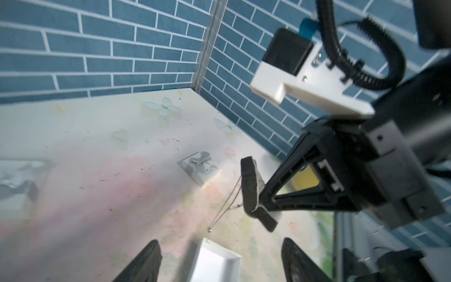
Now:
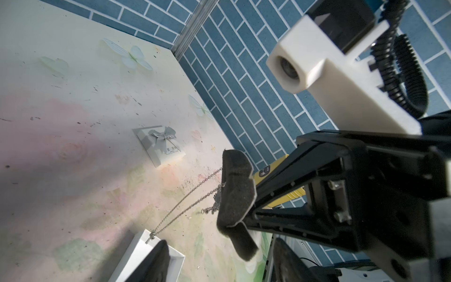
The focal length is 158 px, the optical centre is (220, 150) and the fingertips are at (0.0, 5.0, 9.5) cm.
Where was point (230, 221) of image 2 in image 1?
[253, 205]
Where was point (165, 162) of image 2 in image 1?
[207, 181]
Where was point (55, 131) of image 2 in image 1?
[130, 179]
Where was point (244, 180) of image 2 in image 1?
[250, 178]
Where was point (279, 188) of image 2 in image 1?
[283, 176]
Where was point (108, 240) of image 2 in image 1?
[179, 250]
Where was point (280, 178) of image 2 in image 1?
[282, 169]
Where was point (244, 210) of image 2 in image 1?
[255, 197]
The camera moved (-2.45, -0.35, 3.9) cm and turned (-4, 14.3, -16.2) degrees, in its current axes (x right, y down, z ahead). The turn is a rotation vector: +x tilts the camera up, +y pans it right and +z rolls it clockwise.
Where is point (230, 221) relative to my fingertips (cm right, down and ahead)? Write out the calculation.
Same point in image 1: (253, 205)
Lens distortion: small
With the camera's turn undone = (253, 205) rotated by (4, -14.3, 16.2) degrees = (199, 194)
Shift in x = 199 − 230 = -31 px
Pixels from centre = 199 − 220 = -21 px
Depth = (focal length × move right − pixels from centre × move ahead) ÷ shift = (158 × (-2.45) − (-21) × 3.9) ÷ (-31) = (-387.1 − (-81.9)) ÷ (-31) = -305.2 ÷ (-31) = 9.8 cm
Right of the camera ≈ 0.6 cm
Down from the camera ≈ 4.1 cm
Offset = (right, down, depth) − fingertips = (0.6, 4.1, 9.8) − (0.0, 5.0, 9.5) = (0.6, -0.9, 0.3) cm
Between the fingers? maybe
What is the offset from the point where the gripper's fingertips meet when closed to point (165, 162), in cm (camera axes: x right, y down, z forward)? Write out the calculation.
Same point in image 1: (207, 181)
Lens distortion: small
With the camera's turn undone = (207, 181) rotated by (4, -14.3, 16.2) degrees = (159, 160)
Shift in x = 159 − 165 = -6 px, too small to triangulate
Depth by eye ≈ 31.2 cm
Right of the camera ≈ -10.8 cm
Down from the camera ≈ 2.1 cm
Offset = (right, down, depth) − fingertips = (-10.8, 2.1, 31.2) − (0.0, 5.0, 9.5) = (-10.8, -2.9, 21.7) cm
Between the fingers? no
